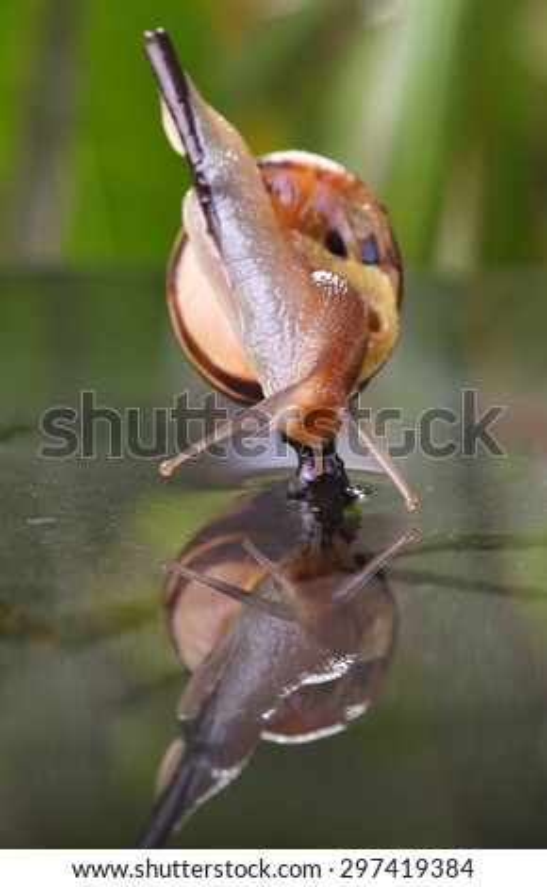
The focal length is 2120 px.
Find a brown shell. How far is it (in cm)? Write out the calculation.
Position in the image: (323, 242)
Edges: (187, 355), (368, 189)
Apparent size = √((368 - 187)² + (355 - 189)²) = 246 px
Physical size ≈ 1.9 cm
Depth = focal length · physical size / apparent size = 2120 · 1.9 / 246 = 16.4 cm
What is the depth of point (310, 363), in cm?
15.4
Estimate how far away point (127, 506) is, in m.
0.15
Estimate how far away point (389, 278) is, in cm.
16.5
